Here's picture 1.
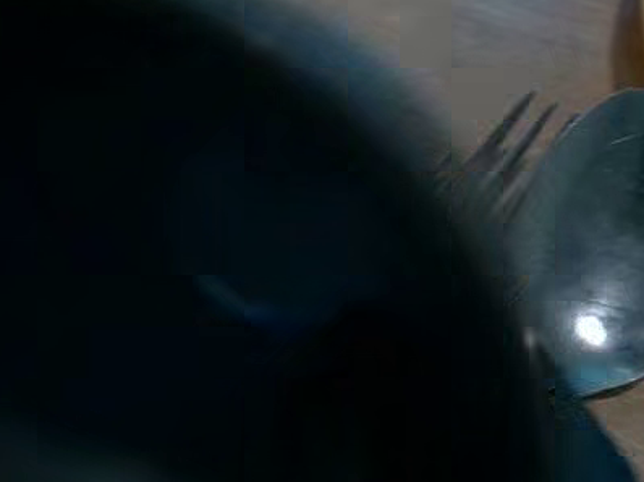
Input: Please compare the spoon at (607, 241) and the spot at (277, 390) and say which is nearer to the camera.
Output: It's the spot at (277, 390).
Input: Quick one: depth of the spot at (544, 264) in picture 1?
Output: I'd estimate 11.2 cm.
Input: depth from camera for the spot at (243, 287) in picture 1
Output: Roughly 11.5 cm from the viewpoint.
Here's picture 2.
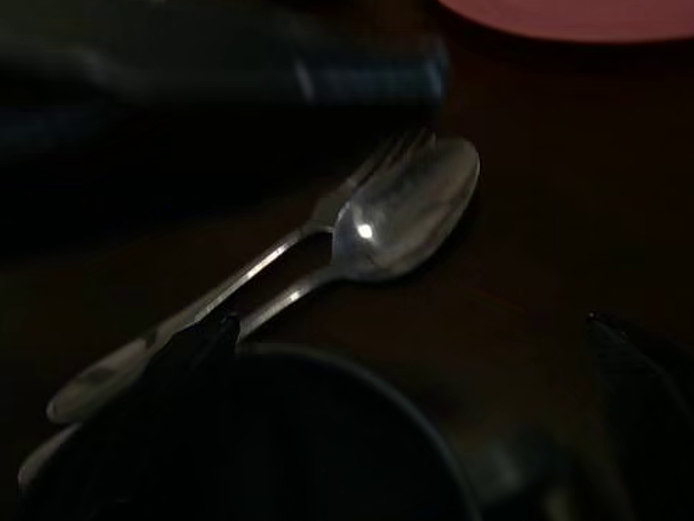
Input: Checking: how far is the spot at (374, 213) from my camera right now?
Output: That's 22.5 cm.
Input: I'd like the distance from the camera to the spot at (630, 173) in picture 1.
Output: Around 11.4 cm.
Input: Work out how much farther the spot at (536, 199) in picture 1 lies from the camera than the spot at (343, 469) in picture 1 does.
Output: That's about 4.8 cm.
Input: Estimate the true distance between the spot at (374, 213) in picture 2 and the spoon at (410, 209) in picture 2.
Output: Estimated: 1.5 cm.
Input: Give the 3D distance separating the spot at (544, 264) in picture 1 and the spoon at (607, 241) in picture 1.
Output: I get 1.2 cm.
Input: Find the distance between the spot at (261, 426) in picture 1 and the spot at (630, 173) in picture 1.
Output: They're about 7.9 cm apart.
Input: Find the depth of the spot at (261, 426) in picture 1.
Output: Close to 7.7 cm.
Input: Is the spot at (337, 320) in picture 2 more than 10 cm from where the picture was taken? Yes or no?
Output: Yes
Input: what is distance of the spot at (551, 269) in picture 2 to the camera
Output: 19.6 cm or so.
